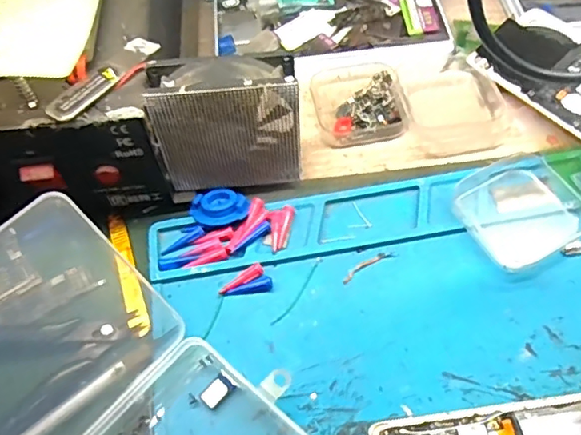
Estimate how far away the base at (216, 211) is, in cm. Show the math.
Edges: (189, 213), (250, 201)
Actual span across the line of sight ≈ 3.7 cm
Span in pixels = √((250 − 189)² + (213 − 201)²) = 62 px
Focal length ≈ 550 px
Depth = focal length × actual span ÷ span in pixels = 550 × 3.7 ÷ 62 = 32.8 cm
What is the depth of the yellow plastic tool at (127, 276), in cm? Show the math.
Edges: (117, 215), (142, 336)
Actual span across the line of sight ≈ 7.2 cm
Span in pixels = √((142 − 117)² + (336 − 215)²) = 124 px
Depth = focal length × actual span ÷ span in pixels = 550 × 7.2 ÷ 124 = 31.9 cm
